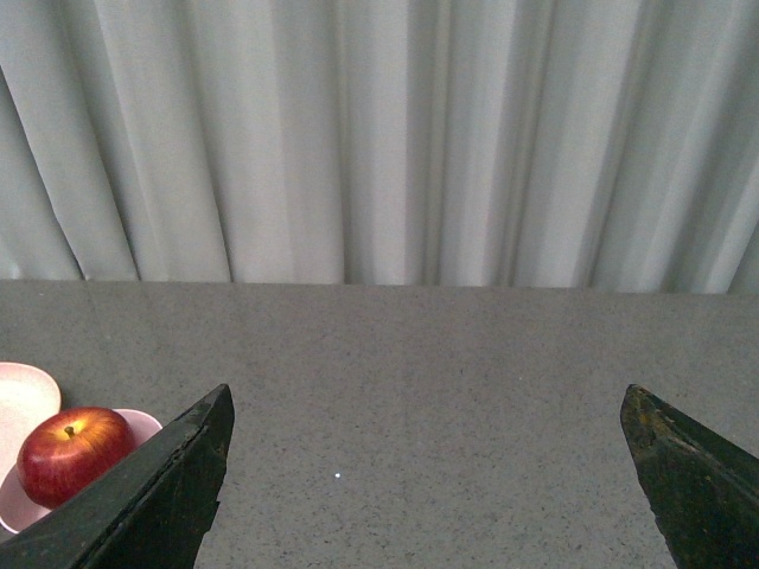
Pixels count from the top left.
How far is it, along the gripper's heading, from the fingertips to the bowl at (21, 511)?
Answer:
Roughly 15.3 cm.
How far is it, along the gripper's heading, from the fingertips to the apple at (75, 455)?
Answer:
Roughly 16.2 cm.
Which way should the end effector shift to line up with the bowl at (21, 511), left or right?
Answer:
The bowl at (21, 511)? left.
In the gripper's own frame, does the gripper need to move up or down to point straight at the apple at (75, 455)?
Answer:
The gripper should go down.
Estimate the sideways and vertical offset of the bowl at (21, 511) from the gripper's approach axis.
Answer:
The gripper should go 28.8 cm to the left and 26.4 cm down.
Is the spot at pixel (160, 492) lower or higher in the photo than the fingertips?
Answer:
The spot at pixel (160, 492) is lower in the photo.
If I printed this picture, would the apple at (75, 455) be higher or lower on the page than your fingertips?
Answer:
The apple at (75, 455) is lower in the picture.
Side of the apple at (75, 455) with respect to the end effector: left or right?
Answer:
Left!
